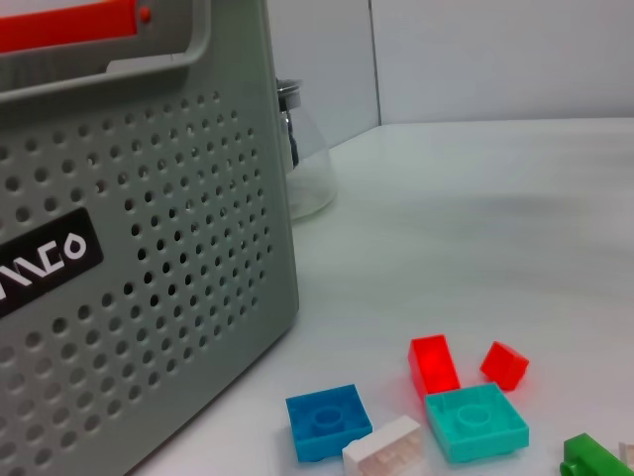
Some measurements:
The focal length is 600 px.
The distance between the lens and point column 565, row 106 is 79 centimeters.
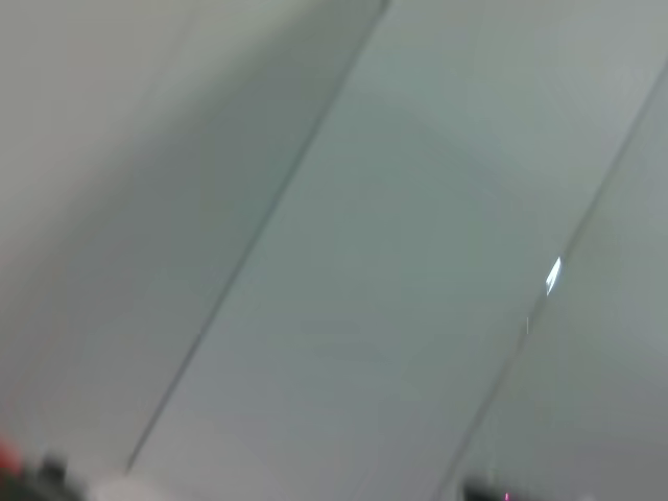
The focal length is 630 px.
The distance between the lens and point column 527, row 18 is 88 centimeters.
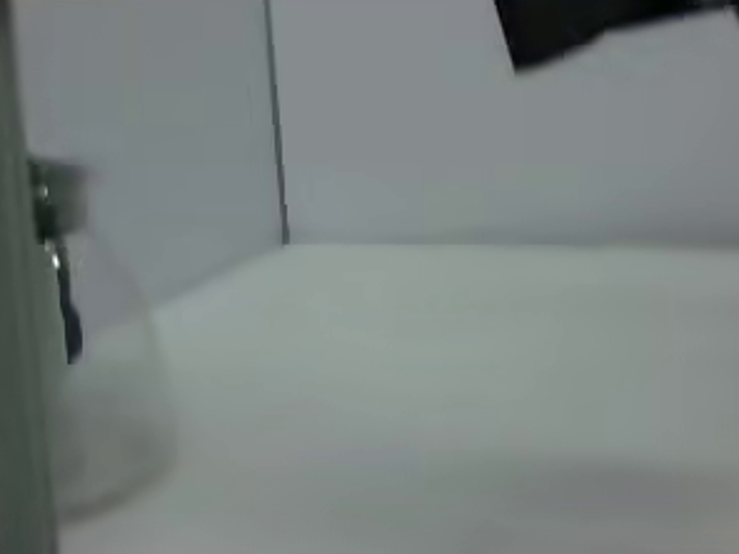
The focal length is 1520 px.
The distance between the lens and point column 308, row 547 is 49 centimeters.
